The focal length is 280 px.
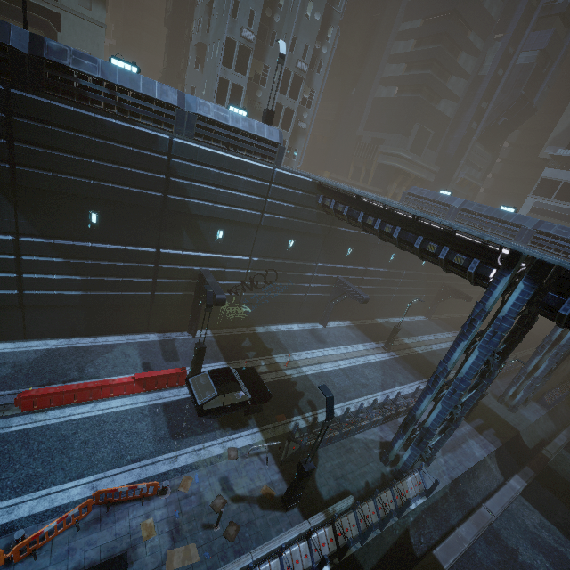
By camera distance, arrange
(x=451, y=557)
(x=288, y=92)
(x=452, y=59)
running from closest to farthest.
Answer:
(x=451, y=557) → (x=288, y=92) → (x=452, y=59)

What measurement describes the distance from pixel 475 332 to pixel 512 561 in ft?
38.1

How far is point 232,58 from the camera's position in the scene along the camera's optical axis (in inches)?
1009

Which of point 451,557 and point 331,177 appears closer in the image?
point 451,557

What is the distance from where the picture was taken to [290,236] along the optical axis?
68.0 ft

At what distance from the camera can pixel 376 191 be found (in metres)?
43.7

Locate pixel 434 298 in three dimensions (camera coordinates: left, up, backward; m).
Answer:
(-18.75, -1.73, -35.81)

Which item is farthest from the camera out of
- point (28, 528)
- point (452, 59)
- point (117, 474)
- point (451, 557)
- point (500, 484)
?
point (452, 59)

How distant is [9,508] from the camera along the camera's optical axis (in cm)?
923

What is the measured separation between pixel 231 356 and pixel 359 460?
9595 millimetres

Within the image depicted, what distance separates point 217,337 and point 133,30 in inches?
2759

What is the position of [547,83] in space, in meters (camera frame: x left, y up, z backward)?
(-36.93, 28.40, -40.12)

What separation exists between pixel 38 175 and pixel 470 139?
5266cm

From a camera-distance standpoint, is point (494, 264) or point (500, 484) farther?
point (500, 484)

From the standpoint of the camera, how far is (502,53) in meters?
38.6

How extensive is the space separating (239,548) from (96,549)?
4.54 m

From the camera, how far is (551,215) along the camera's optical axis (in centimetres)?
3988

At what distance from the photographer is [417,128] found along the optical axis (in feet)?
132

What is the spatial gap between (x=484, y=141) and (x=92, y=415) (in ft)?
193

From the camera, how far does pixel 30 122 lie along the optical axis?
1151cm

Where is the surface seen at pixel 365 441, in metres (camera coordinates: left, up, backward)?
(-4.50, -8.72, -15.91)

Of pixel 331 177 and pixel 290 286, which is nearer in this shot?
pixel 290 286

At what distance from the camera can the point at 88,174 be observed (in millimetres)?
13172
